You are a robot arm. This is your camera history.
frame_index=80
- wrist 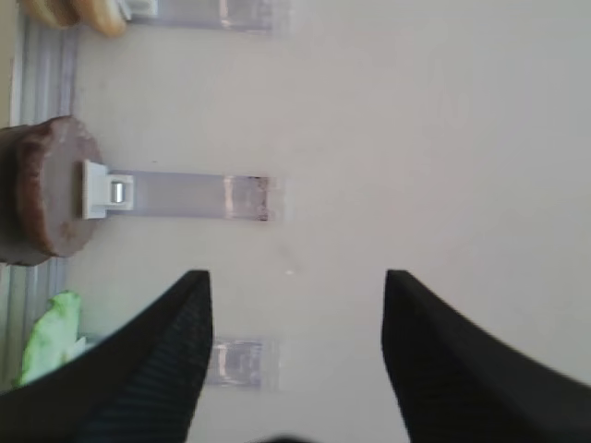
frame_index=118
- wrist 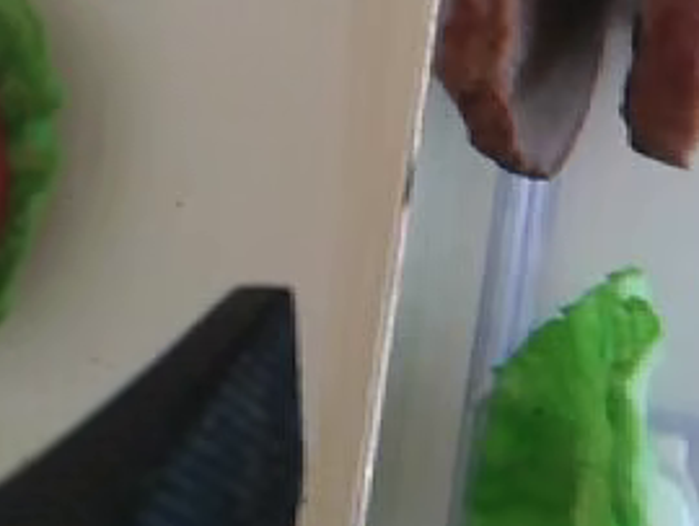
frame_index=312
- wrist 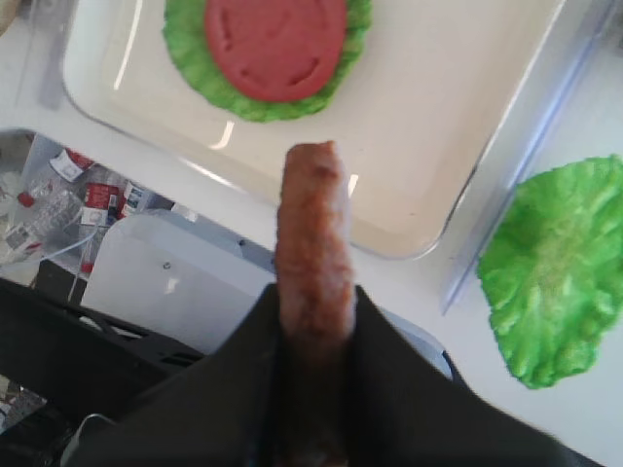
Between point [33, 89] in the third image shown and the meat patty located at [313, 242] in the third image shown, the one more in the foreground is the meat patty located at [313, 242] in the third image shown.
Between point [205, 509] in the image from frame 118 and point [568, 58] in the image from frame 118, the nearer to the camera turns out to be point [205, 509] in the image from frame 118.
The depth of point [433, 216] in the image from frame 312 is 29 cm.
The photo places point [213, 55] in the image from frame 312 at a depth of 27 cm.
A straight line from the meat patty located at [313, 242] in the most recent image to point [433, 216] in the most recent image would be 21 cm long.
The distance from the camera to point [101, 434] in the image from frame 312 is 6 cm.
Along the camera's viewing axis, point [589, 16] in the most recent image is 25 cm out.
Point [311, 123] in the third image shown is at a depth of 29 cm.
